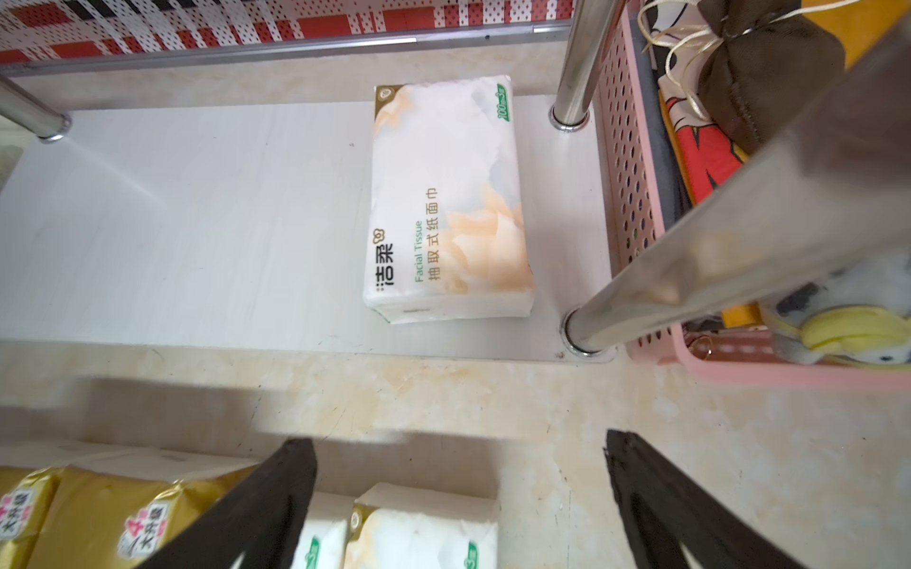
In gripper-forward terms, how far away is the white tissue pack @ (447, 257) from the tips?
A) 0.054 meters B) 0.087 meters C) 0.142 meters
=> B
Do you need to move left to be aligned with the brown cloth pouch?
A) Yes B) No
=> B
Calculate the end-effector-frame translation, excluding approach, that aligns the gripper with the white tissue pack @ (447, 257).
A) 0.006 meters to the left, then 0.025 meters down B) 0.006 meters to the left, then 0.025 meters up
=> B
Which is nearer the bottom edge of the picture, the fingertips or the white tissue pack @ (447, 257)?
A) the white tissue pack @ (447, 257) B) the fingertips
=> B
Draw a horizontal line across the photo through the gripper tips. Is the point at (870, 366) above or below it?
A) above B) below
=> A
